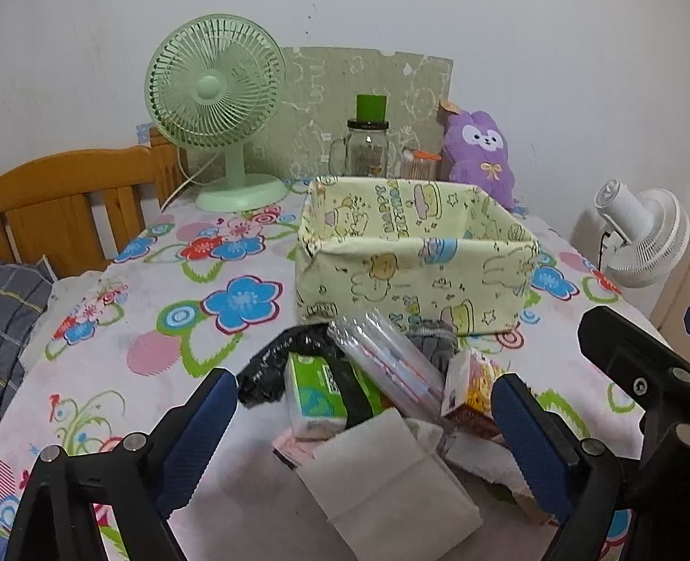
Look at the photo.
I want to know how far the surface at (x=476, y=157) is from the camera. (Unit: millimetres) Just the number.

567

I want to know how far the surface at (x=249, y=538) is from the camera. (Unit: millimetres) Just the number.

145

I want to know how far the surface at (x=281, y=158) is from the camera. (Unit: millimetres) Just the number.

671

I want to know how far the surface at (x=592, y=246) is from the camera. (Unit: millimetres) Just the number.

826

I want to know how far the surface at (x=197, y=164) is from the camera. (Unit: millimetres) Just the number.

650

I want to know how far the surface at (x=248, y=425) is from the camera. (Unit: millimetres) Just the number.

212

